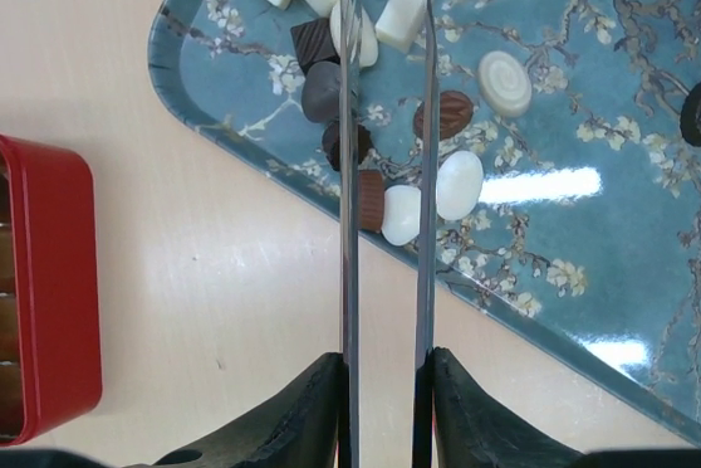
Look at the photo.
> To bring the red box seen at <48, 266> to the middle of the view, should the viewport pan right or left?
Left
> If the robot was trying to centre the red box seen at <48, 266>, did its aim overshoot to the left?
No
